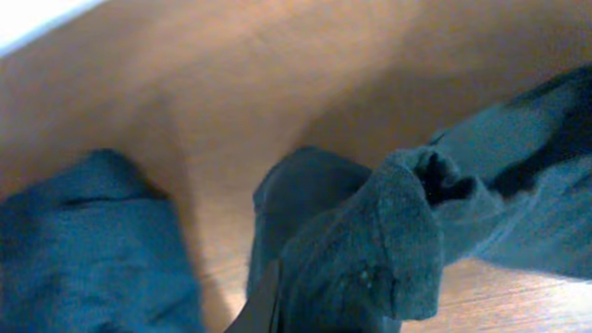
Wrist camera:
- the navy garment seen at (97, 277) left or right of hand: left
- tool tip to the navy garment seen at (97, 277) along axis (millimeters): 170
